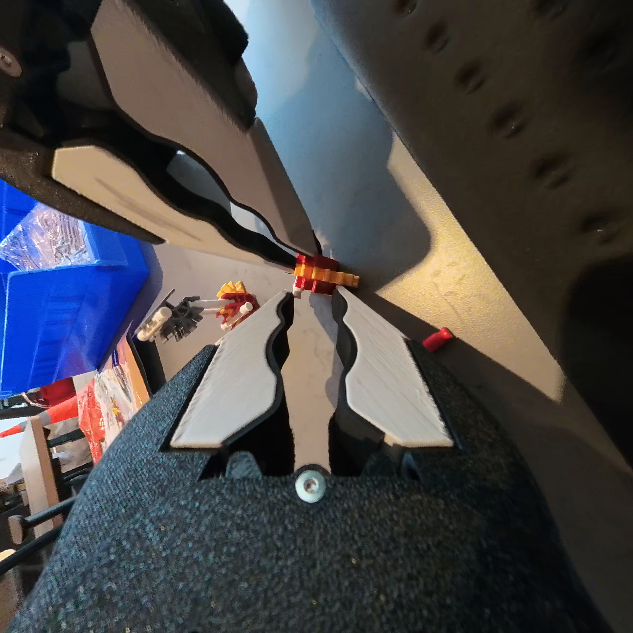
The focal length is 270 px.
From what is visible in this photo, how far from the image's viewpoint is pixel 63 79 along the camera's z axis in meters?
0.087

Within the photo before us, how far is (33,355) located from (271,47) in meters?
0.389

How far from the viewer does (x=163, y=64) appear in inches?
2.91

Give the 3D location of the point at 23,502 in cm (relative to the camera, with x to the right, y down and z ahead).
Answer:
(-283.9, 180.1, 257.4)

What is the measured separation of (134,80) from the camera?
0.076m

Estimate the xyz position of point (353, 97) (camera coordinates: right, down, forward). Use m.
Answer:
(0.019, -0.114, 0.139)

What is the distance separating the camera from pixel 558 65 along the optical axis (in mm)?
80

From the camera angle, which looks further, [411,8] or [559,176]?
[411,8]

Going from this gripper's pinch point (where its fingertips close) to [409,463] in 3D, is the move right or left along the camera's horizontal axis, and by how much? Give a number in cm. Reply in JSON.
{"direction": "right", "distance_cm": 2.1}

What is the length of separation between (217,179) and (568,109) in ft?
0.373

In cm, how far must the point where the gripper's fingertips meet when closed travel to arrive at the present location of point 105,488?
11.8

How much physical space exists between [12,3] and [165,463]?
113mm

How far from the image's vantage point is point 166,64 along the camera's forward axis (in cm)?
7.4

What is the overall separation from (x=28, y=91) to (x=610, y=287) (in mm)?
181

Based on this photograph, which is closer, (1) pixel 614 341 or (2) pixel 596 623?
(2) pixel 596 623

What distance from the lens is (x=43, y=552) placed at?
92.6cm

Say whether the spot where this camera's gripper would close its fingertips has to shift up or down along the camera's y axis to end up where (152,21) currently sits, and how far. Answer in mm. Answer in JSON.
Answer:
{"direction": "up", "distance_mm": 60}

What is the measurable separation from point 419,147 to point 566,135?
4.7 centimetres

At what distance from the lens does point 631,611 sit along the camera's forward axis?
9.4cm

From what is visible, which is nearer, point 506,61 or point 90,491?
point 90,491

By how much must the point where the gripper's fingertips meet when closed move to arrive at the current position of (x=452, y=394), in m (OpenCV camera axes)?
(0.038, 0.037, -0.077)

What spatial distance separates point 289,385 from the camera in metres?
0.184

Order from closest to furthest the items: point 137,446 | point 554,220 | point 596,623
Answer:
1. point 596,623
2. point 137,446
3. point 554,220

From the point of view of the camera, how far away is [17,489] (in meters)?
2.688

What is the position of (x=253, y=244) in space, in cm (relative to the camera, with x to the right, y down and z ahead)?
(-3.0, -3.4, 12.6)

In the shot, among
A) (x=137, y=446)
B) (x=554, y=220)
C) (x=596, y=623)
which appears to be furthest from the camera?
(x=554, y=220)

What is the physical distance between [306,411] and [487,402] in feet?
0.345
